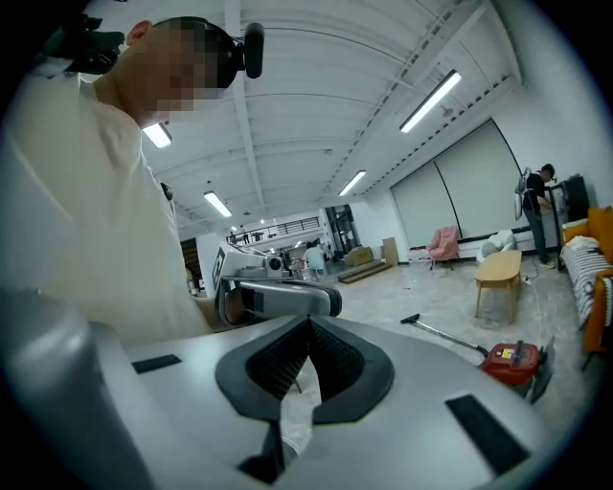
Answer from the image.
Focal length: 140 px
Question: I need to know: is pixel [419, 150] over 1 m from the camera?
Answer: Yes.

Question: Could you estimate how far pixel [349, 142] is from the camera? Report lengths in meters.
Answer: About 2.27 m.

Question: Does pixel [433, 272] appear deeper in the image than pixel [197, 280]?
Answer: No.

Question: Looking at this photo, what's the depth of pixel [408, 299]? Report lengths in meters.
Answer: About 2.04 m.

Question: How far off is pixel [254, 212] from whoever took this picture? Report lengths in meters.
Answer: About 3.97 m.

Question: I'd like the distance from the camera to pixel [249, 275]. Report lengths in meters.
Answer: About 0.17 m.

